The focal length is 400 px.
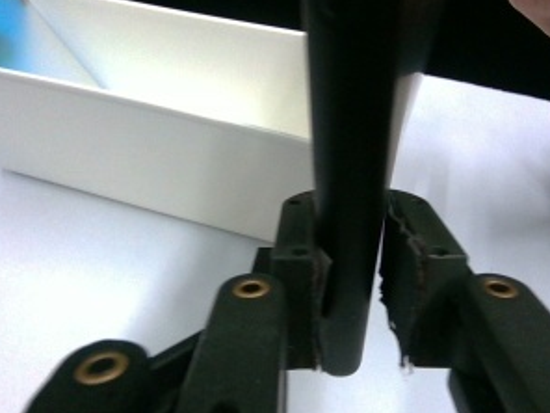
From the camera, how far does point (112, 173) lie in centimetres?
25.5

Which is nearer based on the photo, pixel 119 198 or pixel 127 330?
pixel 127 330

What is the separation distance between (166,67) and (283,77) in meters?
0.087

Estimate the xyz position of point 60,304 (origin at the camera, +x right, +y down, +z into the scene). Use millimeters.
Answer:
(-118, 54, 235)

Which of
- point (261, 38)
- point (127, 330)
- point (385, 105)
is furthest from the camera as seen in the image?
point (261, 38)

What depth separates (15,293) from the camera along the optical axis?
24.0 centimetres

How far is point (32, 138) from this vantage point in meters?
0.255

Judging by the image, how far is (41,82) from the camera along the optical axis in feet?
0.696

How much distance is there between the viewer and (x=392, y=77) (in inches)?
2.32

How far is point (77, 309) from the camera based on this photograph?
0.232 meters

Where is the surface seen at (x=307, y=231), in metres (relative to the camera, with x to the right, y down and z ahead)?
(0.007, 0.005, 0.088)

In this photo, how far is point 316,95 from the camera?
0.064 meters

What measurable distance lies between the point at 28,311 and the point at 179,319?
0.270 feet

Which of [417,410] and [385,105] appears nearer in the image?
[385,105]

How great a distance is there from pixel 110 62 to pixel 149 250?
0.149 meters

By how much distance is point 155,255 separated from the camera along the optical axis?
25.4cm

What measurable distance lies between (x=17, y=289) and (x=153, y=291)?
0.076m

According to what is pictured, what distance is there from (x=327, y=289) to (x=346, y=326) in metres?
0.017

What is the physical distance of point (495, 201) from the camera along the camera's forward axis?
27.8cm

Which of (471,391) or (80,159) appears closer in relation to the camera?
(471,391)

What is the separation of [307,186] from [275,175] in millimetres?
17

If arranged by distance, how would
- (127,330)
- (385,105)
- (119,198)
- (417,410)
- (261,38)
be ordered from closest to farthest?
(385,105), (417,410), (127,330), (261,38), (119,198)

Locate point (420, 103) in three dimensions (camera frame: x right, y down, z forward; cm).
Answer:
(13.4, -9.4, 35.8)
